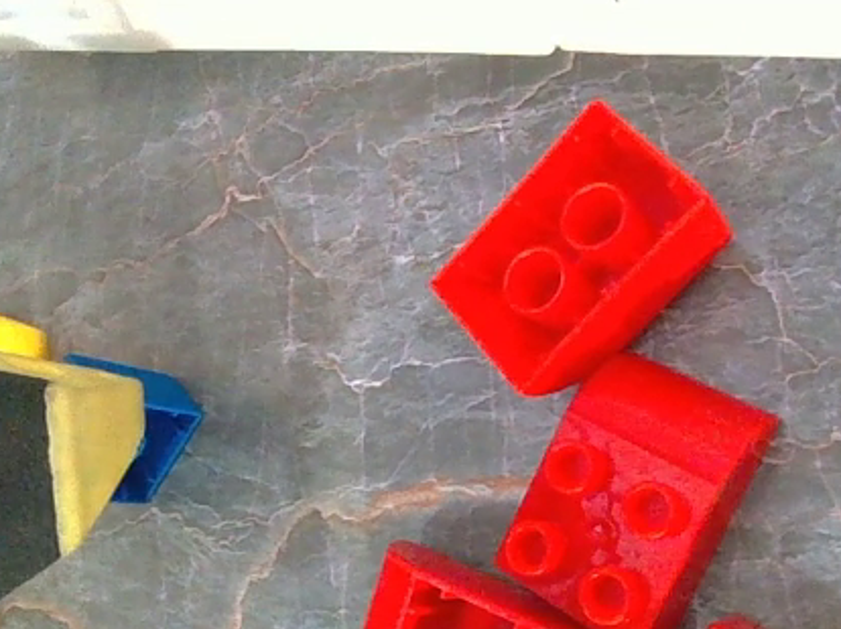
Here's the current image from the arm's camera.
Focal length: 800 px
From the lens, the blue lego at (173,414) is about 210 millimetres away.
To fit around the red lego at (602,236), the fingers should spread 47 millimetres.
